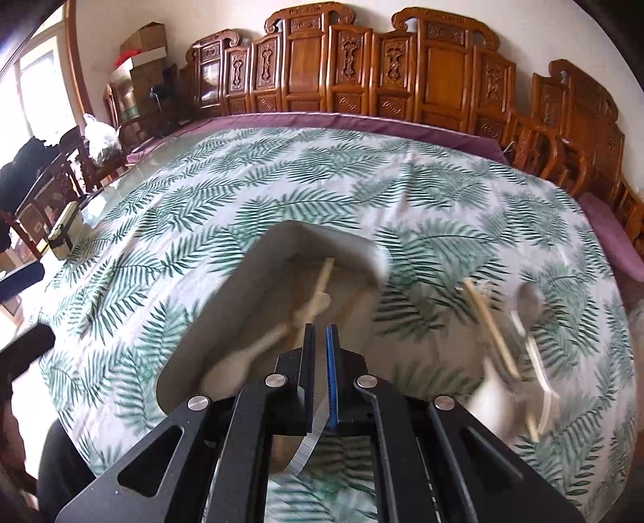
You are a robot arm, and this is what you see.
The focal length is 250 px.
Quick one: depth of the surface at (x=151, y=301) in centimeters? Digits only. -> 25.7
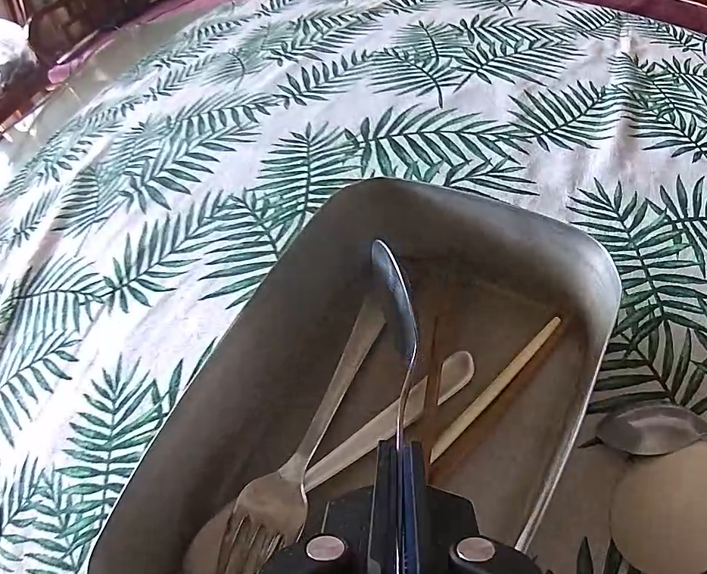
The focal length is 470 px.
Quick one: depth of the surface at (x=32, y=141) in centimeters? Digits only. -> 52.3
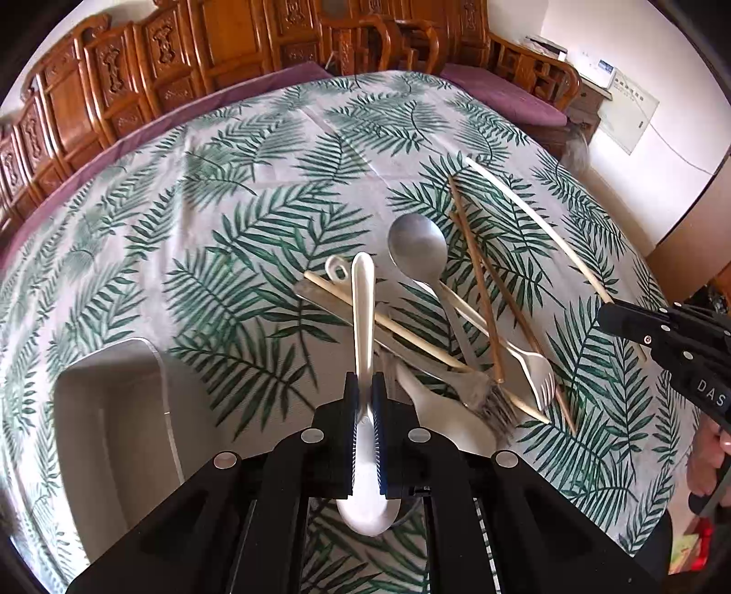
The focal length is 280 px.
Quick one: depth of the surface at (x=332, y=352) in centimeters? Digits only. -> 17.5
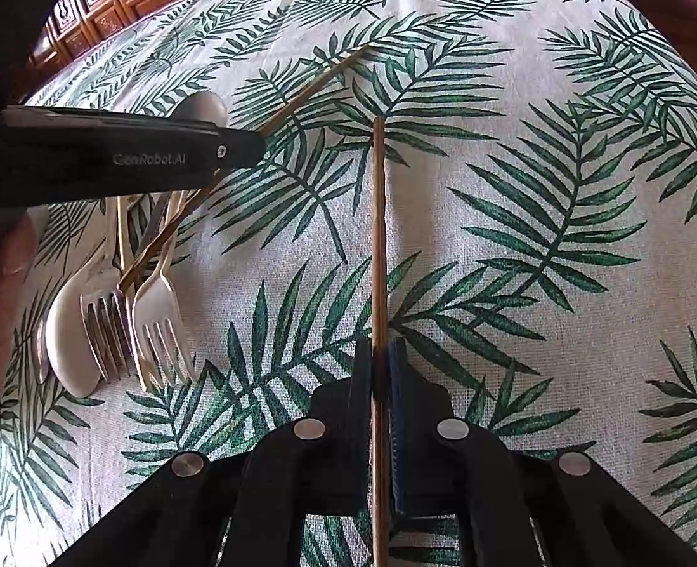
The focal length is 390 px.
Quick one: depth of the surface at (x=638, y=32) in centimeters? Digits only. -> 17.2
